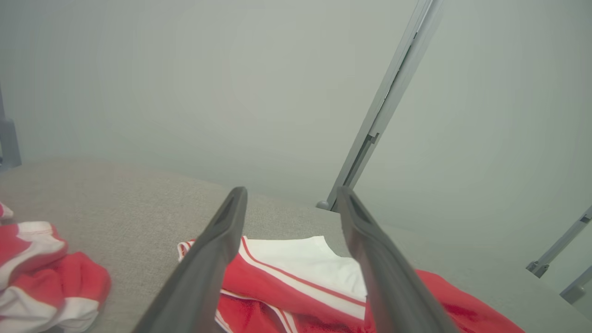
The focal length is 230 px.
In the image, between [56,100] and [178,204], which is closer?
[178,204]

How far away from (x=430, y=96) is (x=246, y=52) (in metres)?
0.502

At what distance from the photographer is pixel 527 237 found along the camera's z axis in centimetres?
85.3

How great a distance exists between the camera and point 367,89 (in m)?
0.596

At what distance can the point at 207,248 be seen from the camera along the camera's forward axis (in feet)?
0.243

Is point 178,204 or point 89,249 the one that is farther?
point 178,204

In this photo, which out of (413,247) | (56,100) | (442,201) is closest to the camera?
(413,247)

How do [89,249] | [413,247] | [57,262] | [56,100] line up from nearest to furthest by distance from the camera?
[57,262], [89,249], [413,247], [56,100]

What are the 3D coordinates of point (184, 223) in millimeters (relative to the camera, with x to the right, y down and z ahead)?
(-135, 56, 273)

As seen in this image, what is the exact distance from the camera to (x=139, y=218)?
0.256m

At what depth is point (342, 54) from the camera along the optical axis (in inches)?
21.76

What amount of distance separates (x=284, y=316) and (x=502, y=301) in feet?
1.433

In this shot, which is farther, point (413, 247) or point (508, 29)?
point (508, 29)

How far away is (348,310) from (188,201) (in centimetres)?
24.6

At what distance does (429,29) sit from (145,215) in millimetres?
718

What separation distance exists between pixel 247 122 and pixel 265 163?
12.4 centimetres

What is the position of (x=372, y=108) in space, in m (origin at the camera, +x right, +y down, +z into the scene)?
(0.209, -0.188, 0.621)

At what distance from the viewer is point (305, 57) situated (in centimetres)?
54.4

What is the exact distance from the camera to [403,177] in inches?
27.94

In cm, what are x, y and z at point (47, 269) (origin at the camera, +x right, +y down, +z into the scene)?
(-16.0, 6.0, 13.6)

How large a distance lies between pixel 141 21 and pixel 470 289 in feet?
2.722

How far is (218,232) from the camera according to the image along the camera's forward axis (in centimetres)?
7.9

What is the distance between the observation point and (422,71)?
0.591 meters
